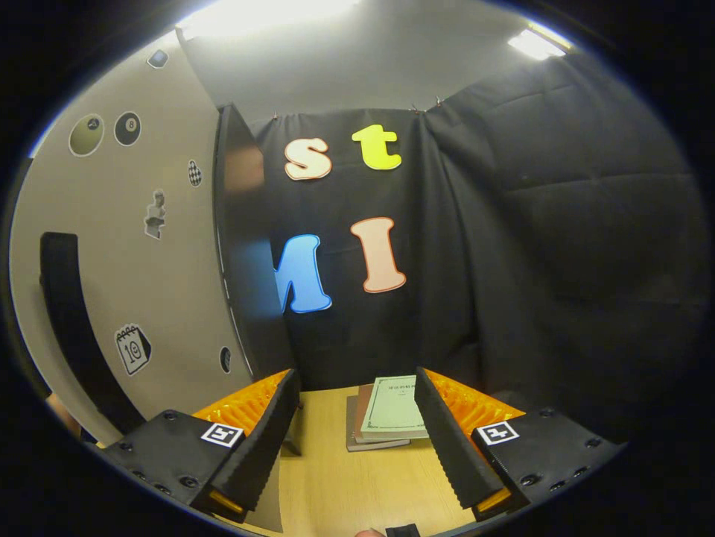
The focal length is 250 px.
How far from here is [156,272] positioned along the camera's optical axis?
0.176 meters

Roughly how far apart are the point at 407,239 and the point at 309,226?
369 millimetres

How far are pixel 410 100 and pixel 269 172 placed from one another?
0.854 meters

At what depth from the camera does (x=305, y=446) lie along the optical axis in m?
0.459

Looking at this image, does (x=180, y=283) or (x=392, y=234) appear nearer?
(x=180, y=283)

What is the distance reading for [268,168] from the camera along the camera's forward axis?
0.839 metres

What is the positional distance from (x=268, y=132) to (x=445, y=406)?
1.169 meters

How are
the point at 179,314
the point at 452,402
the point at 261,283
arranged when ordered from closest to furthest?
the point at 452,402 < the point at 179,314 < the point at 261,283

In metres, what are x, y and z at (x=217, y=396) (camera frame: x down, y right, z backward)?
(0.180, -0.175, -0.219)

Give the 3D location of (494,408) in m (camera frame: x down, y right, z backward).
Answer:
(0.075, 0.066, -0.081)

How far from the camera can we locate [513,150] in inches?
22.76

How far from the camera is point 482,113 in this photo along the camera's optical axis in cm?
64.2

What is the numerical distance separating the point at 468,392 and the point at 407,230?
2.717 ft

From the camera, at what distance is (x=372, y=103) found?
0.934m

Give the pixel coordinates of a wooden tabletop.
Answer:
[354,484]

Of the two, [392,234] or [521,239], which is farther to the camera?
[392,234]

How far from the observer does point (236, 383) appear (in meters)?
0.280

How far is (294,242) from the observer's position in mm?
838
